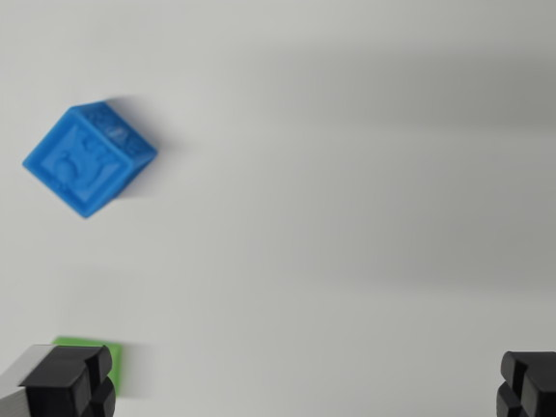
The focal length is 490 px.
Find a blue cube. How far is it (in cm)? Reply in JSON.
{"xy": [93, 153], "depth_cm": 32.6}
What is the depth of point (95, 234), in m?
0.40
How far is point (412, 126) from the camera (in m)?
0.37
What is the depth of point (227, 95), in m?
0.36
